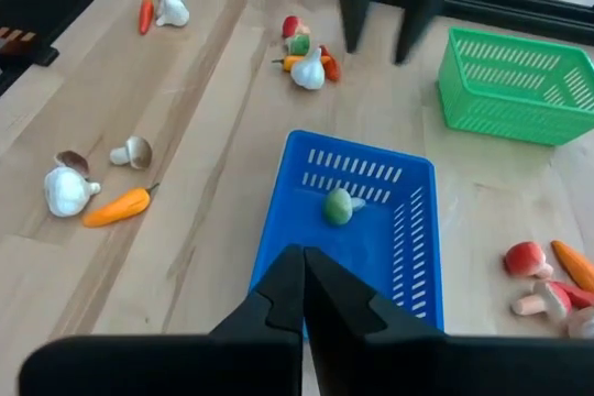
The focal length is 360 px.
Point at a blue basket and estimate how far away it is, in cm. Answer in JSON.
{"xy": [384, 245], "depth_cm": 29.0}
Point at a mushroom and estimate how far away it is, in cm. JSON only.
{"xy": [134, 154], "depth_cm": 29.5}
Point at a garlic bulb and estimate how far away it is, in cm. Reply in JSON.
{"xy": [308, 70], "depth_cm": 37.6}
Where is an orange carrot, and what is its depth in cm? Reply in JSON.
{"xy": [590, 278], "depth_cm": 28.3}
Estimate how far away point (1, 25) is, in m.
1.65
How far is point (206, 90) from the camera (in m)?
0.38
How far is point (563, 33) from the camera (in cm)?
50.1
